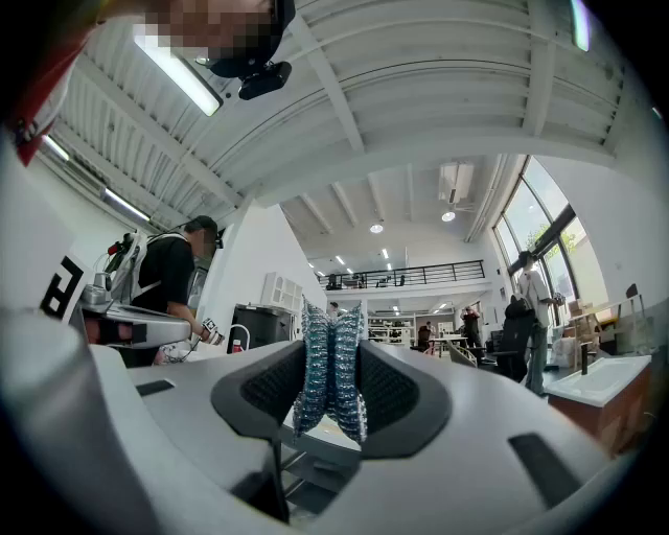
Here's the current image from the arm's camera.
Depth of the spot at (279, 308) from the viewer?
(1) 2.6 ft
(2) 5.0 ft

2

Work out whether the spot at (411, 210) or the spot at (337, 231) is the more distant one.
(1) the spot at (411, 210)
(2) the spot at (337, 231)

2

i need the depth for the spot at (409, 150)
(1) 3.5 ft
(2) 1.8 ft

1

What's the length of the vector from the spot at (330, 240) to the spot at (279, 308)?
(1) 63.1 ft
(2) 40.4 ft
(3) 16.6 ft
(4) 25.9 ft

3

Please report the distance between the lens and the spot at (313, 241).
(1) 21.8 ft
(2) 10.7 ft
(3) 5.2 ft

1

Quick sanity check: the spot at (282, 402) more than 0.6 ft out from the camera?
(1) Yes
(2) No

2

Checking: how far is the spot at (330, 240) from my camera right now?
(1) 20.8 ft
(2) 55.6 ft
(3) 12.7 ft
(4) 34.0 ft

1

